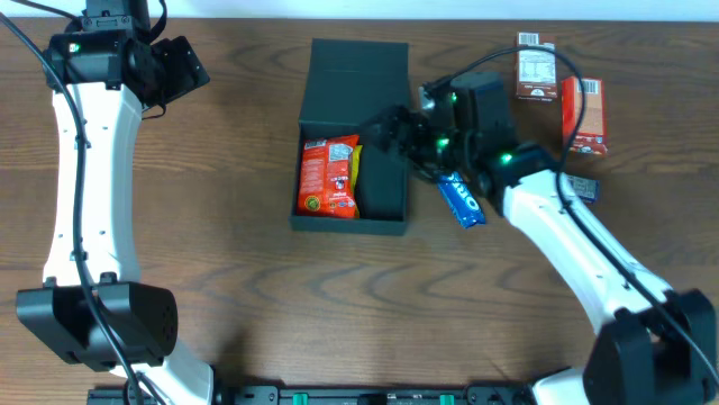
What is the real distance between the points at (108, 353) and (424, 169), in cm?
43.7
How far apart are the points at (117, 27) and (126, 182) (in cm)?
16.8
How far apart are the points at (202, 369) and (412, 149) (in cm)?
39.6
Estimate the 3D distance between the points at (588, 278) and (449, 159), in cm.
25.1
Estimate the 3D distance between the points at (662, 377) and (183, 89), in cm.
60.4
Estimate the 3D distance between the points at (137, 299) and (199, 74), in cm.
35.3
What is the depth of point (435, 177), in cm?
73.0
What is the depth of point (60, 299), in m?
0.451
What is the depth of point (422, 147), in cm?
68.5
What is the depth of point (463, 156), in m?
0.647
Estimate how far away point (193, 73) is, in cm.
67.1
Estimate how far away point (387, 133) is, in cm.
67.4
